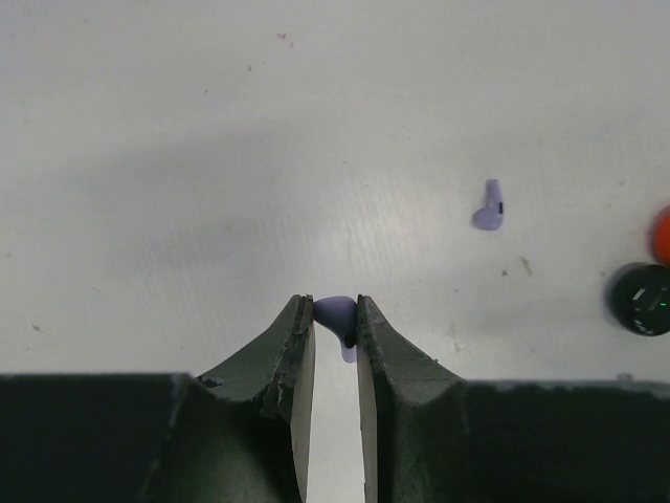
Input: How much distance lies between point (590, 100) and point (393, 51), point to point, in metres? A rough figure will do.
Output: around 0.14 metres
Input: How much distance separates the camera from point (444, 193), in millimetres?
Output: around 266 millimetres
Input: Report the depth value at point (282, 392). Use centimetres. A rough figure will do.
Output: around 7 centimetres
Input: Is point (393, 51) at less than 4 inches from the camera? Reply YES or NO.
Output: NO
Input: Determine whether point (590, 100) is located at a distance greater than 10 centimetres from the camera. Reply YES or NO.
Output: YES
